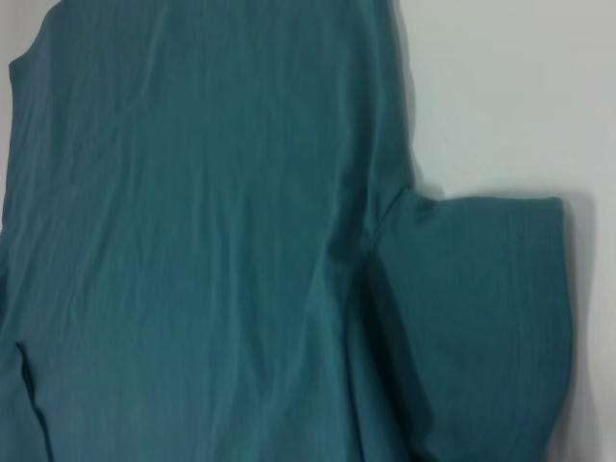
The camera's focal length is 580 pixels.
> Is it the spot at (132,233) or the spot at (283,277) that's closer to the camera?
spot at (283,277)
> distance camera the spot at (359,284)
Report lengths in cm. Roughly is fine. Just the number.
29
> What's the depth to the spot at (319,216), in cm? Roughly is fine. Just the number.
32
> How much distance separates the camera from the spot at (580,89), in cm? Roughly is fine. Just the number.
24
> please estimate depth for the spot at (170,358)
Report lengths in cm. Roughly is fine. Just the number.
38
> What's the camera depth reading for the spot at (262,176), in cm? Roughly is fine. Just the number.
36
